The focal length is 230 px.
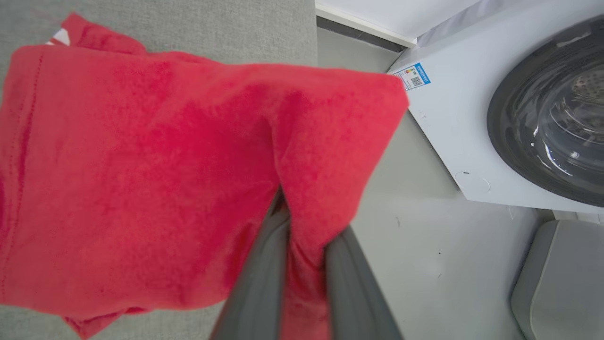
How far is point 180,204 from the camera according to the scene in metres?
0.142

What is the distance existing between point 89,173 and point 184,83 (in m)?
0.077

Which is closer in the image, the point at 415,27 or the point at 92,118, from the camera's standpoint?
the point at 92,118

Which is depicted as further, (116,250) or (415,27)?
(415,27)

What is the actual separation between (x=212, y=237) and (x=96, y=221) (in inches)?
2.70

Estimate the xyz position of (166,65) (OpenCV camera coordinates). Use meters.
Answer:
(-0.079, -0.060, 0.135)

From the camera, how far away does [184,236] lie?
14.0 centimetres

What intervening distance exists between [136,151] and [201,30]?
0.345 feet

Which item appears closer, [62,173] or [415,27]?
[62,173]

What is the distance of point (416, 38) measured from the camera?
66.7cm

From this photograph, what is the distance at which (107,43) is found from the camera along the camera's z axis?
0.136 meters

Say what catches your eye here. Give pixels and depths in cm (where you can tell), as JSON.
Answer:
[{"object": "garment", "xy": [141, 179], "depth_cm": 13.9}, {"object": "white washing machine", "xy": [495, 118]}]

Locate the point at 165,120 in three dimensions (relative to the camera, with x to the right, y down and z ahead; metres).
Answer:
(-0.079, -0.028, 0.136)

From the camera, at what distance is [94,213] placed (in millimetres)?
134

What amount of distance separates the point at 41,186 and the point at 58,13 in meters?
0.107

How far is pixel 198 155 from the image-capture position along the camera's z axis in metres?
0.140

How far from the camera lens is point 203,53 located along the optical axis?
17.6cm

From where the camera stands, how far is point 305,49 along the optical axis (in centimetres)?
22.4
